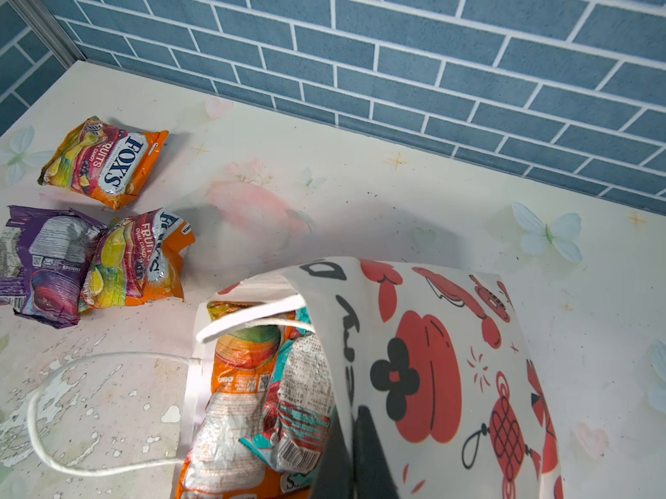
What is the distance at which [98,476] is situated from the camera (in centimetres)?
30.7

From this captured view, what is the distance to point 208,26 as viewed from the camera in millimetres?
468

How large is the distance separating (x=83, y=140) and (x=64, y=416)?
36.1cm

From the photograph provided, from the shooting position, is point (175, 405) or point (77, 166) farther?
point (77, 166)

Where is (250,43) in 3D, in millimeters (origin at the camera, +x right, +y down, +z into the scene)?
(-126, -301, 462)

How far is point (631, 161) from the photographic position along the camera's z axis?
1.269 feet

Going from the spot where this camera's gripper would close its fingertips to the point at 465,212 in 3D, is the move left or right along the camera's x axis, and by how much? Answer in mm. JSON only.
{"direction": "right", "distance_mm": 201}

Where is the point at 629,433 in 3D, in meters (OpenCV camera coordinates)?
(0.347, 0.200, 0.298)

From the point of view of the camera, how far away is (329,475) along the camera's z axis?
0.065m

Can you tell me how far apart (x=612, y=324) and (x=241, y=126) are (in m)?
0.627

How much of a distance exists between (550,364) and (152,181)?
621 millimetres

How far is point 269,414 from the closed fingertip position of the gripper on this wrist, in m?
0.133

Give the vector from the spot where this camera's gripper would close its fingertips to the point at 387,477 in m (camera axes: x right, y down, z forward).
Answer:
(0.008, -0.005, -0.029)

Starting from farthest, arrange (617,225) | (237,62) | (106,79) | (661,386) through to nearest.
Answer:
(106,79) > (237,62) > (617,225) > (661,386)

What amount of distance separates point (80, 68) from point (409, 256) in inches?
27.76

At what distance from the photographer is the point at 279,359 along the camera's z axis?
0.707ft

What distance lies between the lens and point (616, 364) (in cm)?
32.9

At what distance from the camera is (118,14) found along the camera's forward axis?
0.516 m

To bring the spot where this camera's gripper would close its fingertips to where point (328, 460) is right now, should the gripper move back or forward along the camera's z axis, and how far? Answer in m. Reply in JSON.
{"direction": "back", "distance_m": 0.023}

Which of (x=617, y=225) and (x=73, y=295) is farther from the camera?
(x=617, y=225)

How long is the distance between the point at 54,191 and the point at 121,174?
0.435ft

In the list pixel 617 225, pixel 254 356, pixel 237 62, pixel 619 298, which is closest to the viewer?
pixel 254 356

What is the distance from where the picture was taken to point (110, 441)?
321 millimetres

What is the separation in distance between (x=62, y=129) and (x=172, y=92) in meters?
0.188

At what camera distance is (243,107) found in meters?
0.530

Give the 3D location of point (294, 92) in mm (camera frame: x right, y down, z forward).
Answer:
(-65, -257, 511)

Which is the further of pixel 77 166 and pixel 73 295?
pixel 77 166
